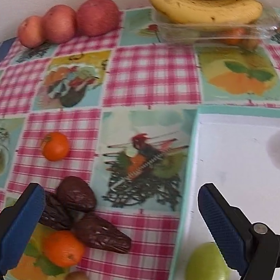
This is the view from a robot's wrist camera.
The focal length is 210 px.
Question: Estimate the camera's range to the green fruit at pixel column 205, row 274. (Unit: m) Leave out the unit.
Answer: 0.128

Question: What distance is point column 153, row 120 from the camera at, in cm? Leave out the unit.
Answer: 23.4

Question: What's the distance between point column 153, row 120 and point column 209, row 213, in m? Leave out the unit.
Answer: 0.150

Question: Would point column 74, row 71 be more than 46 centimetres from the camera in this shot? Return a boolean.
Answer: False

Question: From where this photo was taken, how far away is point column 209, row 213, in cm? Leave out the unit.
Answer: 9.8

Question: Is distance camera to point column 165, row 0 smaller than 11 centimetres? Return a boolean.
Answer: False

